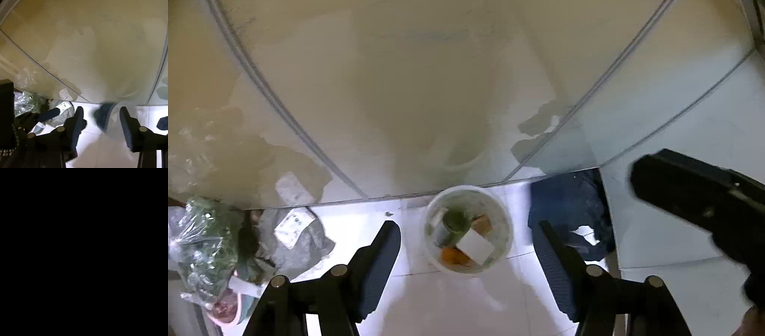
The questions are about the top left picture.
I'd like to know the distance between point [48, 9] and point [42, 87]. In m, please.
Answer: 0.491 m
What's the depth of point [96, 31] in this frame in m?
Answer: 0.132 m
I want to know how far point [22, 62] is from the camera. In m, please.
Answer: 0.277 m
Is point [129, 68] at a shallower depth than point [84, 43]?
Answer: no
how far point [22, 62] from point [118, 36]
In m, please.
Answer: 0.283 m
Which is farther out, point [118, 36] or point [42, 87]?
Answer: point [42, 87]
Point [48, 9]: more than 0.2 m from the lens or not?
Answer: no
